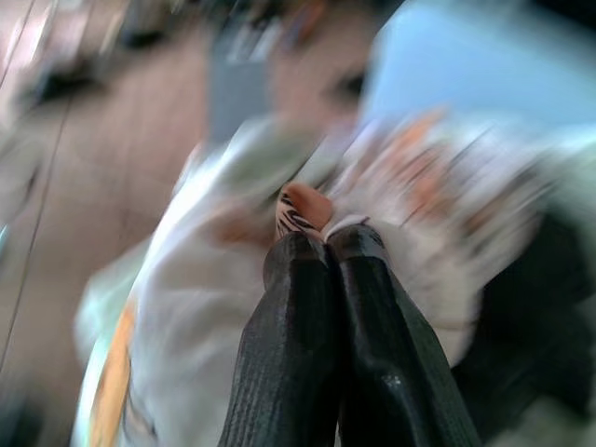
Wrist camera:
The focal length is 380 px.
- depth to pixel (440, 15) (cm): 29
- excess range of pixel (20, 58) relative to pixel (411, 59) (cm): 78
- measured depth of pixel (374, 240) (cm): 9
